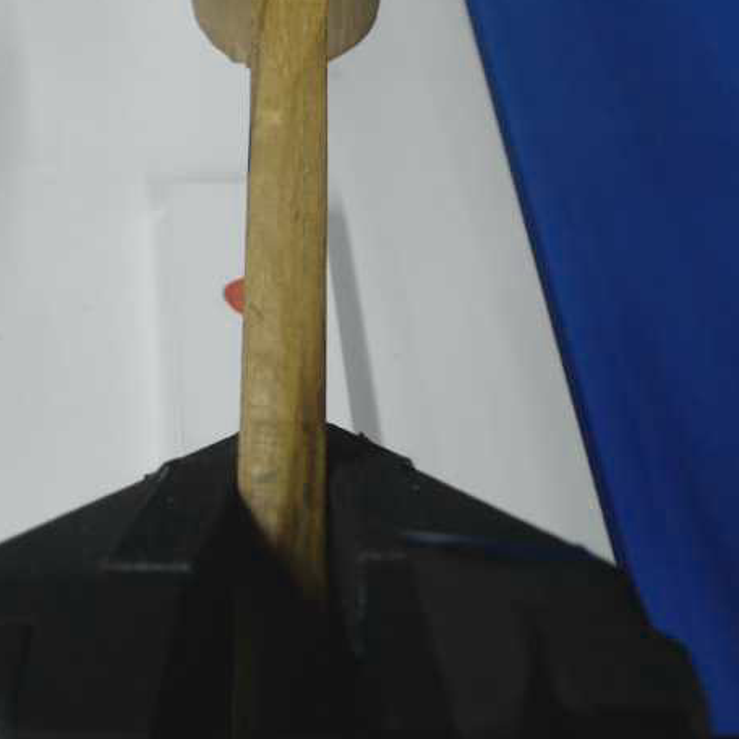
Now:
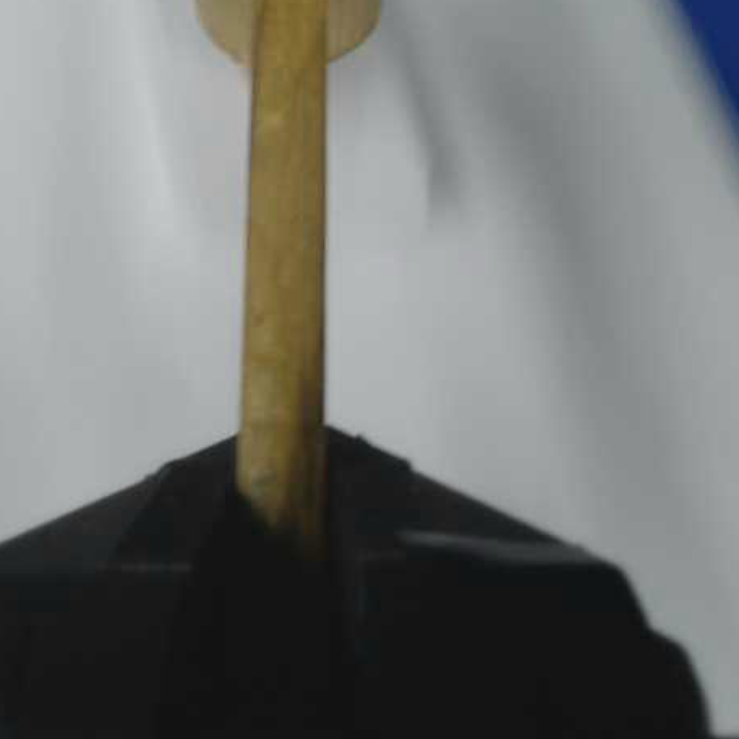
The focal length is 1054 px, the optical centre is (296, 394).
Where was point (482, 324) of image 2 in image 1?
out of view
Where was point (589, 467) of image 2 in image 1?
out of view
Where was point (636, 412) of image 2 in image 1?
out of view
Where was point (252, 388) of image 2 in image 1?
moved
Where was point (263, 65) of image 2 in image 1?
moved
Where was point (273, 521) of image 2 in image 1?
moved
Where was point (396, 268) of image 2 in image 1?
out of view
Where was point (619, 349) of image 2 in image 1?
out of view
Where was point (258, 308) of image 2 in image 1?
moved
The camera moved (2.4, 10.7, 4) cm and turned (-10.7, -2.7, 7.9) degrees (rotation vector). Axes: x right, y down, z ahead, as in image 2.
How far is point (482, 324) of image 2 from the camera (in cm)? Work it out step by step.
Match in image 1: out of view, so can't triangulate
Estimated depth ~ 26.9 cm
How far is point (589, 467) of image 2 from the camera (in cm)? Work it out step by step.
Match in image 1: out of view, so can't triangulate
Estimated depth ~ 25.7 cm
